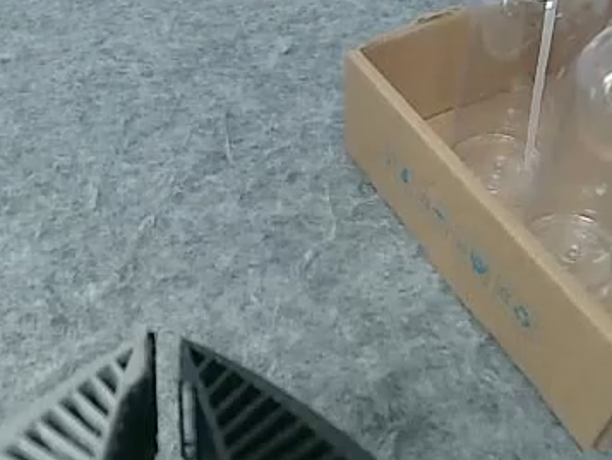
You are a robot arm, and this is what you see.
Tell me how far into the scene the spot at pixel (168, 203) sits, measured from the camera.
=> Roughly 321 mm.
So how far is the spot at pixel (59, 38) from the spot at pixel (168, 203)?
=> roughly 163 mm
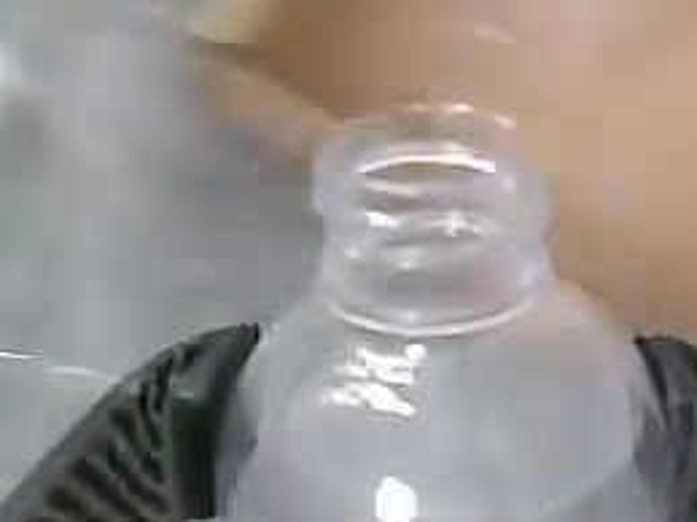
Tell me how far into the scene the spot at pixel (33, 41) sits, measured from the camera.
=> Roughly 272 mm.
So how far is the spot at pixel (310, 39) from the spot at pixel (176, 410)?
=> roughly 174 mm
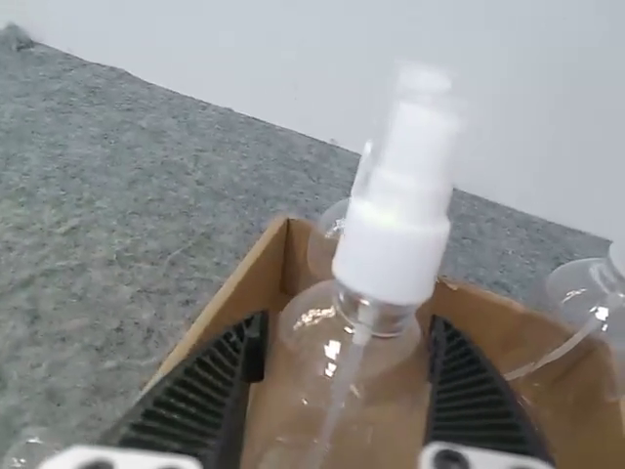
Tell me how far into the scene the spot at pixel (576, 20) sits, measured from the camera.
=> Roughly 340 mm.
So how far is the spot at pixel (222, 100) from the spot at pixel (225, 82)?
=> roughly 19 mm
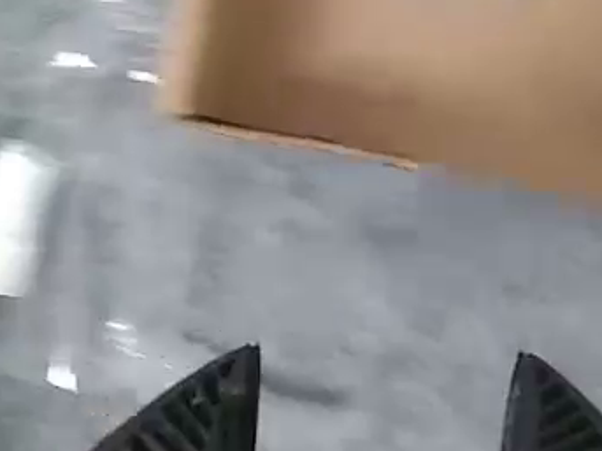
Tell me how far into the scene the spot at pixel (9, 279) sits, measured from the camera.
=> Roughly 237 mm.
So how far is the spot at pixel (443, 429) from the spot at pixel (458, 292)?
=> roughly 41 mm
